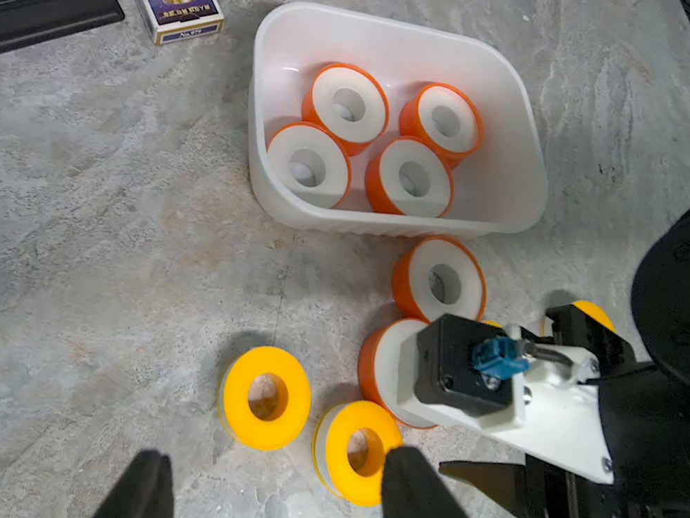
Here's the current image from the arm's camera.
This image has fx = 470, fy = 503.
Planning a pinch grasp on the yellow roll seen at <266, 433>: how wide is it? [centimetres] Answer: 6.0 cm.
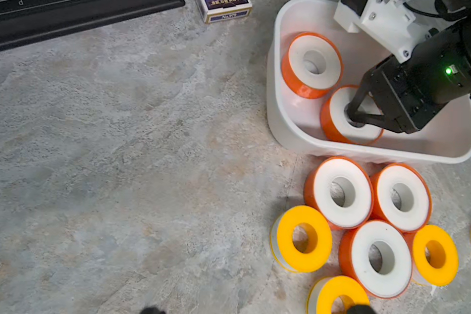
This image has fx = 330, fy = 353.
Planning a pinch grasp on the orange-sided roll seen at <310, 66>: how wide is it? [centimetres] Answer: 6.9 cm.
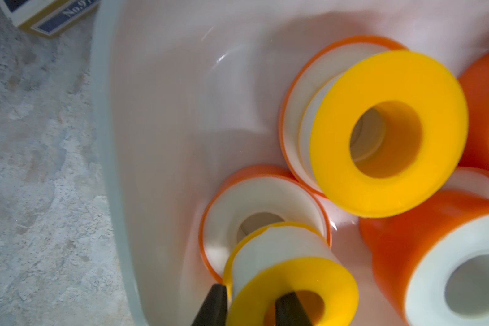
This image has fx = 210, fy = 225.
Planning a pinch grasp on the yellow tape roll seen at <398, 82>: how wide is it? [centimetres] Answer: 5.7 cm.
